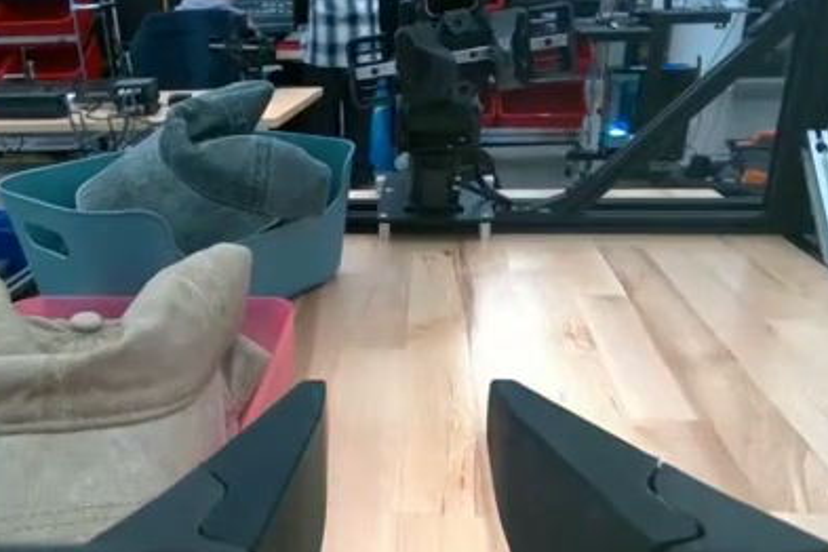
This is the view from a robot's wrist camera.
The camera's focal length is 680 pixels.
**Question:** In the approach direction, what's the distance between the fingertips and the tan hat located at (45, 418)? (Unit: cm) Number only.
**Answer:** 13.8

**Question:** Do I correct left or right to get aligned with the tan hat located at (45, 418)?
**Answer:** left

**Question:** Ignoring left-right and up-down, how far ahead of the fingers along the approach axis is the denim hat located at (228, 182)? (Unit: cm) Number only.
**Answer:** 43.3

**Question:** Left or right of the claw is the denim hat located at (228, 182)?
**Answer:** left

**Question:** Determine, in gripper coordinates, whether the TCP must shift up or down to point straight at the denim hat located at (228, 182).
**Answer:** down

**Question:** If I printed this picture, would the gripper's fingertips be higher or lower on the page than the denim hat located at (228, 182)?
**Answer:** lower

